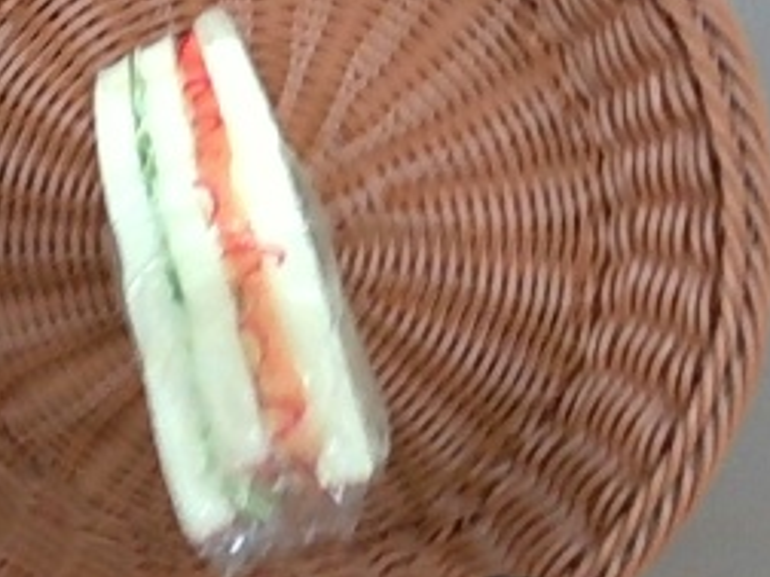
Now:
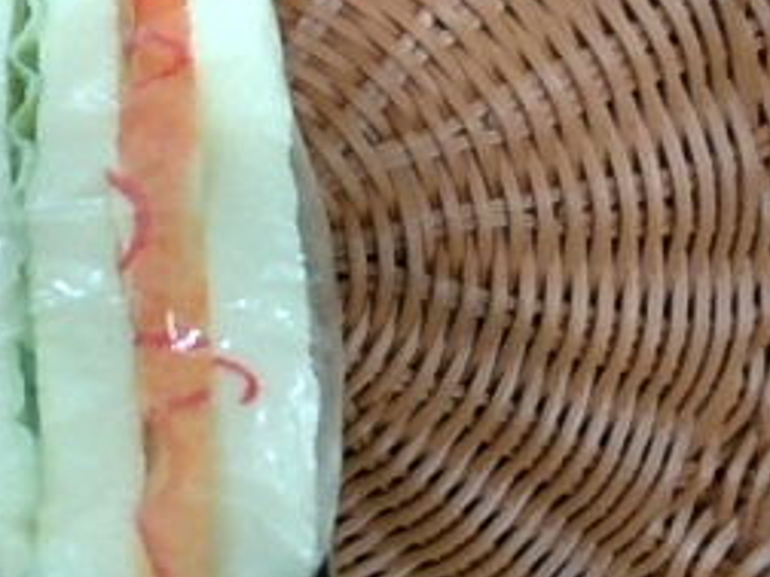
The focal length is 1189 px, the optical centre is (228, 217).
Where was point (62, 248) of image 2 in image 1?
[179, 221]
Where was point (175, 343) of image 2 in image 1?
[244, 242]
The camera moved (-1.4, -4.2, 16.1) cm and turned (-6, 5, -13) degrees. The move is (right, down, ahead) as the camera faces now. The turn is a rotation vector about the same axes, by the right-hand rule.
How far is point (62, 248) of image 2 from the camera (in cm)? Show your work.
Same point in image 1: (179, 221)
Lens distortion: small
Corrected for the turn = (179, 221) rotated by (6, -5, 13) degrees = (89, 73)
Parallax in y = 73 − 248 = -175 px
Pixels from centre = 73 − 217 = -144 px
Depth = (focal length × move down − pixels from centre × move ahead) ÷ parallax = (1189 × (-4.2) − (-144) × 16.1) ÷ (-175) = (-4993.8 − (-2318.4)) ÷ (-175) = -2675.4 ÷ (-175) = 15.3 cm
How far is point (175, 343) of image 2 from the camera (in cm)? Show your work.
Same point in image 1: (244, 242)
Lens distortion: small
Corrected for the turn = (244, 242) rotated by (6, -5, 13) degrees = (149, 109)
Parallax in y = 109 − 343 = -234 px
Pixels from centre = 109 − 217 = -108 px
Depth = (focal length × move down − pixels from centre × move ahead) ÷ parallax = (1189 × (-4.2) − (-108) × 16.1) ÷ (-234) = (-4993.8 − (-1738.8)) ÷ (-234) = -3255 ÷ (-234) = 13.9 cm
